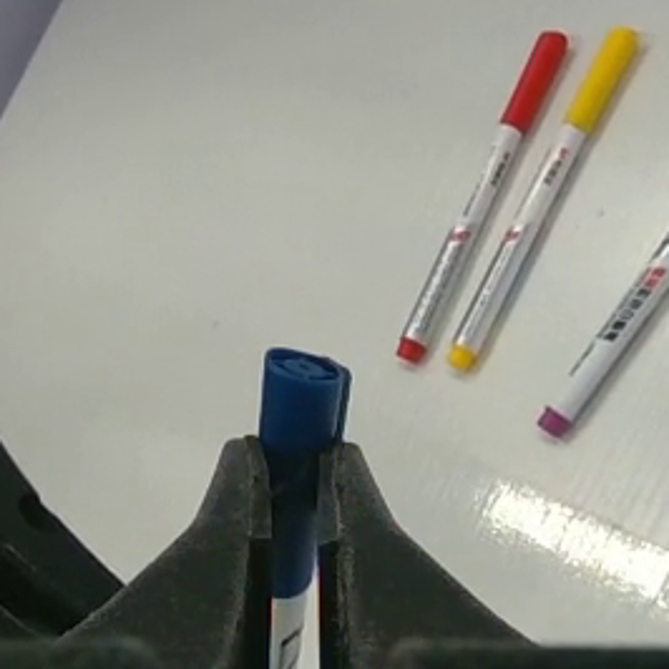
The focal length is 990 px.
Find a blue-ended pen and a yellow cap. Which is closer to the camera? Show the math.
Blue-ended pen: at (303, 386), depth ~ 13.8 cm
Yellow cap: at (617, 51), depth ~ 36.5 cm
Comparison: 13.8 < 36.5
Closer to the camera: blue-ended pen
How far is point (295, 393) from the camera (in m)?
0.138
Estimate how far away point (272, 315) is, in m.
0.445
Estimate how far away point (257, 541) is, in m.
0.103
